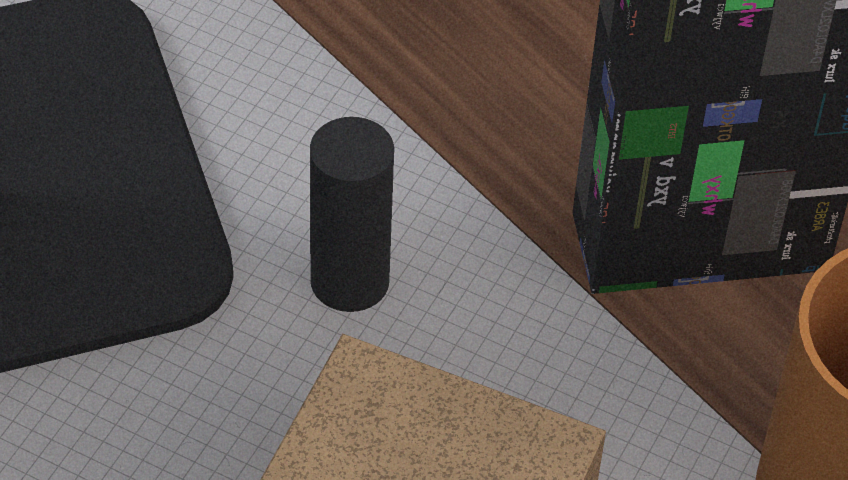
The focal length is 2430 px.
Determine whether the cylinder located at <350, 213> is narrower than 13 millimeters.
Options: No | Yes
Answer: No
